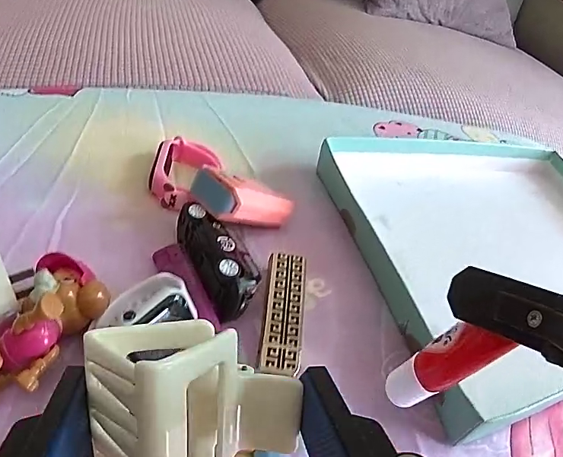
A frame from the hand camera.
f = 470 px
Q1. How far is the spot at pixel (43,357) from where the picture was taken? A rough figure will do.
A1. 178 mm

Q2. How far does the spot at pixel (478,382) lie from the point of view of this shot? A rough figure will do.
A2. 248 mm

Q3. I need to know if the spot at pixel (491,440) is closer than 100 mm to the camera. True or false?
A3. false

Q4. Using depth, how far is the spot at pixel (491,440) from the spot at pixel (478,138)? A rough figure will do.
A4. 356 mm

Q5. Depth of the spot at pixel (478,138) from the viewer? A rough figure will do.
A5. 489 mm

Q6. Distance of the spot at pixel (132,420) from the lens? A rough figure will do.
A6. 92 mm

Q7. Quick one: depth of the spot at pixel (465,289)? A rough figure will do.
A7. 152 mm

